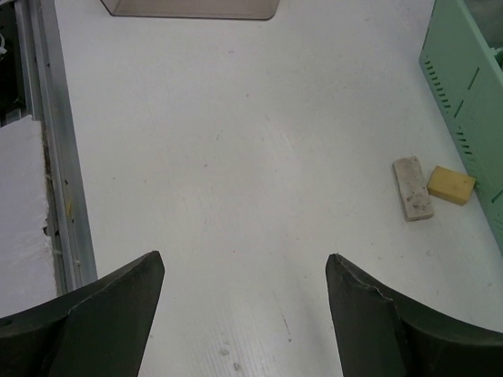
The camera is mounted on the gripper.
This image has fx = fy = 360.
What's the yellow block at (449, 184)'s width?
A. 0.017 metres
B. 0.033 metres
B
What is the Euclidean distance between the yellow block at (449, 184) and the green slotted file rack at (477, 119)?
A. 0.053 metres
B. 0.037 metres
A
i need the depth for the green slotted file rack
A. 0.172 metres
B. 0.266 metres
B
